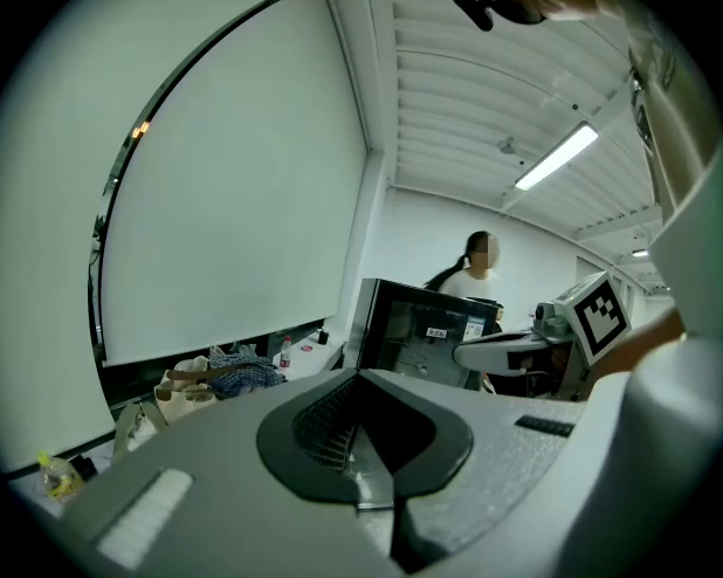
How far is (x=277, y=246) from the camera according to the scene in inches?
32.79

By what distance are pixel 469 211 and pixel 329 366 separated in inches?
120.70

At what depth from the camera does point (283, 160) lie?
26.71 inches

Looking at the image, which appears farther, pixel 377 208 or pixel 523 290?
pixel 523 290

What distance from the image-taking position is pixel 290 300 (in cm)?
105.2

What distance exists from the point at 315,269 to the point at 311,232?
11.25 inches

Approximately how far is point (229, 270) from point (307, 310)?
73.5 centimetres

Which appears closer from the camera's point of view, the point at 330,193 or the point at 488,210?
the point at 330,193

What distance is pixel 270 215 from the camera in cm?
72.5

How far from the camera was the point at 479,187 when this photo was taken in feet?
7.412

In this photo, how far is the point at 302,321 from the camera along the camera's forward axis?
1253 mm

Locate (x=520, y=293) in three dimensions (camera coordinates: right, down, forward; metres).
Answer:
(2.683, 0.091, 2.415)

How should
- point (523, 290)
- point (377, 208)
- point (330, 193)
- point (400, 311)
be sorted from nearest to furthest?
1. point (400, 311)
2. point (330, 193)
3. point (377, 208)
4. point (523, 290)

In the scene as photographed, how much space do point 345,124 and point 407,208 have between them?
6.041 feet

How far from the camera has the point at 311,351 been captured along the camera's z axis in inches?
52.99

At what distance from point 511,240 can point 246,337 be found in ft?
12.093

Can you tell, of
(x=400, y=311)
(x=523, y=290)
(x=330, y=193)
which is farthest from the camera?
(x=523, y=290)

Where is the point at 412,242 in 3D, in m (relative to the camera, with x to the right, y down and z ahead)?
(0.813, -0.736, 2.704)

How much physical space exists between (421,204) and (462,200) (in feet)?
2.238

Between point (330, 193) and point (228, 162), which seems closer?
point (228, 162)

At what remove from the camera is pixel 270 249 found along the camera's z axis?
791mm

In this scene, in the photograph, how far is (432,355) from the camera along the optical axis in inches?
17.58

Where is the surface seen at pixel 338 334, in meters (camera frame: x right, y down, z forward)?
(-0.245, 0.487, 1.869)
